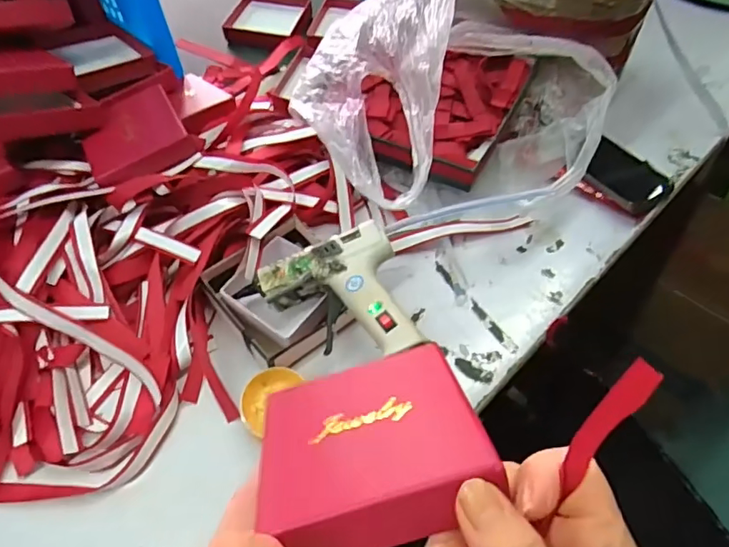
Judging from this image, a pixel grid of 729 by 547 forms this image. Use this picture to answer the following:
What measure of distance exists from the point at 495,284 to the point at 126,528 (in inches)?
13.78

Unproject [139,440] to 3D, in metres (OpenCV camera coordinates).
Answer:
(-0.163, 0.122, 0.372)

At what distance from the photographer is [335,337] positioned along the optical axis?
431mm

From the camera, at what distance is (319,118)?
17.96 inches

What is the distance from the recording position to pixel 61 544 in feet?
1.131

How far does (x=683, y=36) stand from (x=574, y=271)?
0.472m

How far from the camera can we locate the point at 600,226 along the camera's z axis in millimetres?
511

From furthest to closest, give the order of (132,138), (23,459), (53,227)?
(132,138)
(53,227)
(23,459)

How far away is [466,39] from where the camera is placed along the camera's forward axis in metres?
0.445

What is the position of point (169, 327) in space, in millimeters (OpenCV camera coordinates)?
(-158, 44, 419)

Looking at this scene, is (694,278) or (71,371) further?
(694,278)

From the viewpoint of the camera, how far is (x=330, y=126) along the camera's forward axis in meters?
0.450

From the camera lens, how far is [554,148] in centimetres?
48.8

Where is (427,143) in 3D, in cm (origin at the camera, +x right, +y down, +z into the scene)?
(4.7, -9.6, 39.4)

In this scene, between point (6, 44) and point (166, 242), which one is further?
point (6, 44)

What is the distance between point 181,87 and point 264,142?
13.1 cm

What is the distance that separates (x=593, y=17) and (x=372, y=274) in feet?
1.167

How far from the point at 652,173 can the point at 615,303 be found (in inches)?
15.46

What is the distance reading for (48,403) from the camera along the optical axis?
0.391 meters

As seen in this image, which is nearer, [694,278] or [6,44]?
[6,44]

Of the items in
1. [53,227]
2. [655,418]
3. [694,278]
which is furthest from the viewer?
[655,418]

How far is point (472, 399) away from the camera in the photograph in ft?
1.351

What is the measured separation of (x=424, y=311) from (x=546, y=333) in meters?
0.104
